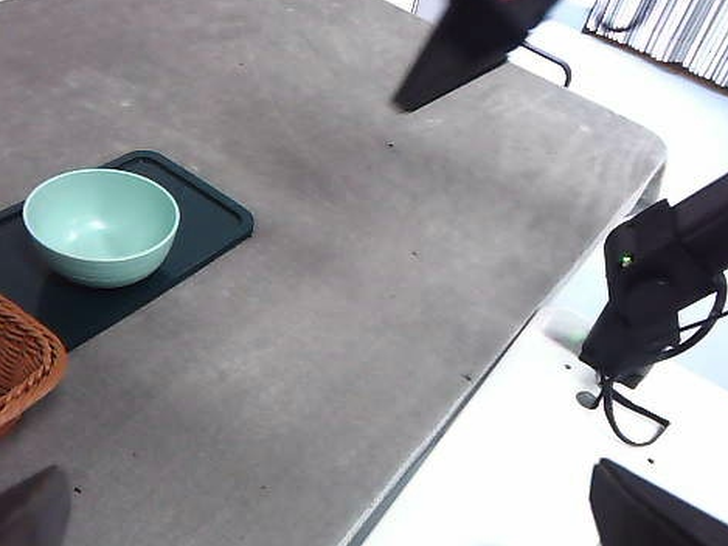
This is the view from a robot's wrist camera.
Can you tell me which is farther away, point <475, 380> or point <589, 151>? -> Point <589, 151>
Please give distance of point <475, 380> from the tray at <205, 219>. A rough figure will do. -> 30 centimetres
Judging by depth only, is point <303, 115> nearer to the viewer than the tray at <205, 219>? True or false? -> False
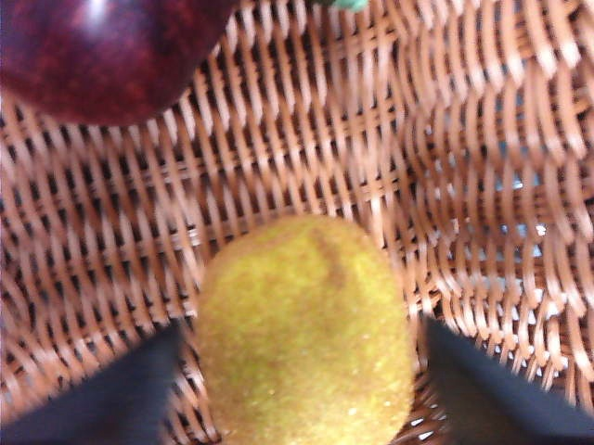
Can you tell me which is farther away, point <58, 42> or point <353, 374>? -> Point <353, 374>
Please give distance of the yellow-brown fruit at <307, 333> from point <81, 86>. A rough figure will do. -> 7 centimetres
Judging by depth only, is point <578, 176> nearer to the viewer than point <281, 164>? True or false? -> True
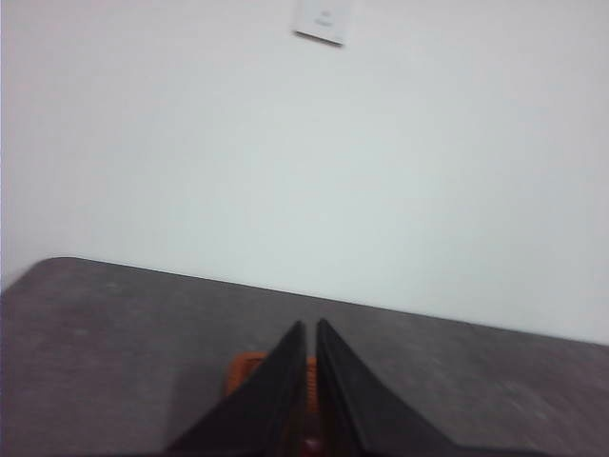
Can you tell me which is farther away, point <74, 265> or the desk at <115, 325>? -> Point <74, 265>
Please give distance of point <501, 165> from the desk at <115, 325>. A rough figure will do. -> 73 centimetres
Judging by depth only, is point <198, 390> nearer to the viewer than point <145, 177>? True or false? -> True
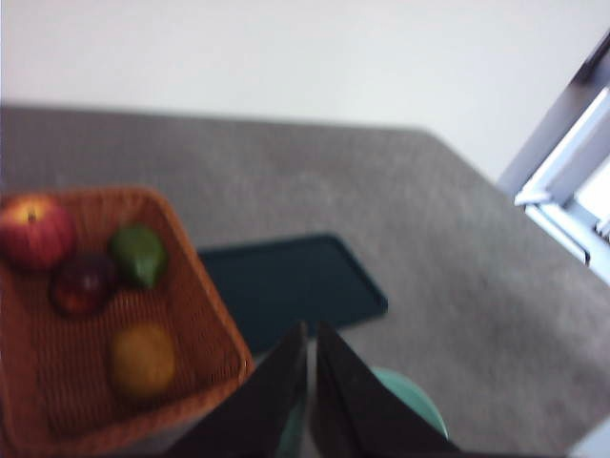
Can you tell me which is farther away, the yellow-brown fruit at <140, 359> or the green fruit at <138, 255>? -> The green fruit
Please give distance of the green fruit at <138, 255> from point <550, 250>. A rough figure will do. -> 87 centimetres
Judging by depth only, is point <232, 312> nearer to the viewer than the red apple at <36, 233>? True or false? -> False
